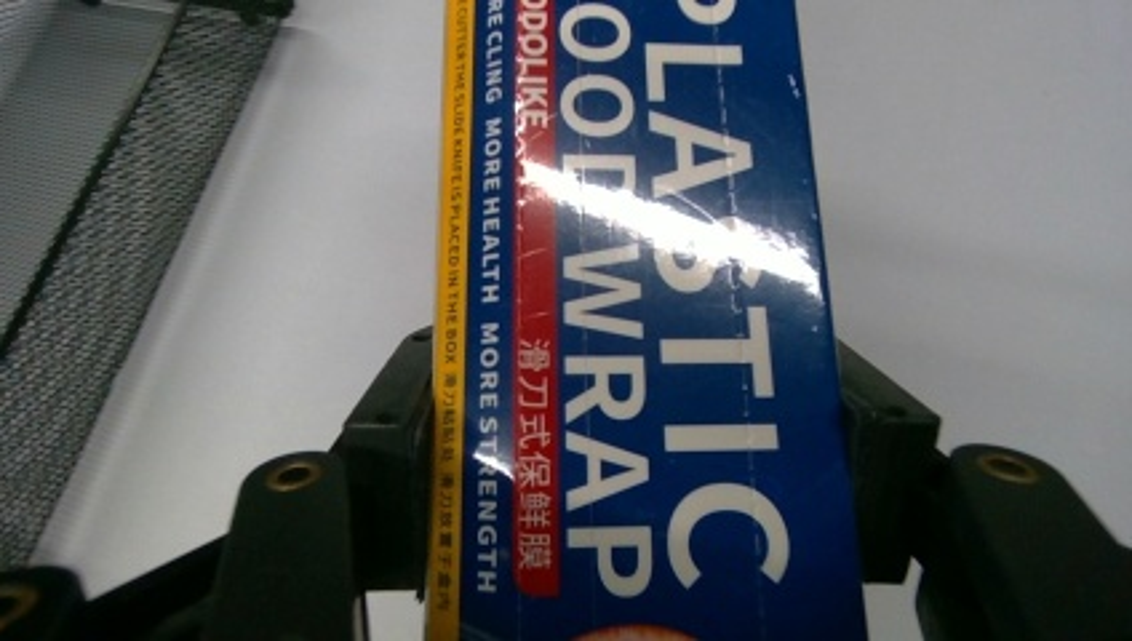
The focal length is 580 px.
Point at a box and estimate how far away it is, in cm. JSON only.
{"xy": [642, 506], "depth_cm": 7.3}
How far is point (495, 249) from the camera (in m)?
0.08
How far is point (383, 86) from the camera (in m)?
0.28
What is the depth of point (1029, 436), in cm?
20.5
